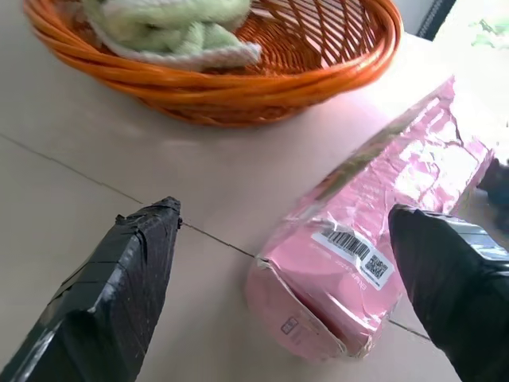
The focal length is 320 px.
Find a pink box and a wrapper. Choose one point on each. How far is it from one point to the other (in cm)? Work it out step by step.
Pink box: at (324, 288), depth ≈ 10.6 cm
Wrapper: at (453, 267), depth ≈ 6.9 cm
Gap in the image plane ≈ 2.6 cm
Depth gap = 10.6 − 6.9 = 3.7 cm
Total distance = √(gap in the image plane² + depth gap²) = √(2.6² + 3.7²) = 4.5 cm
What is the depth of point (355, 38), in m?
0.25
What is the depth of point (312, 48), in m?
0.29
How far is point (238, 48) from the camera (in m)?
0.20
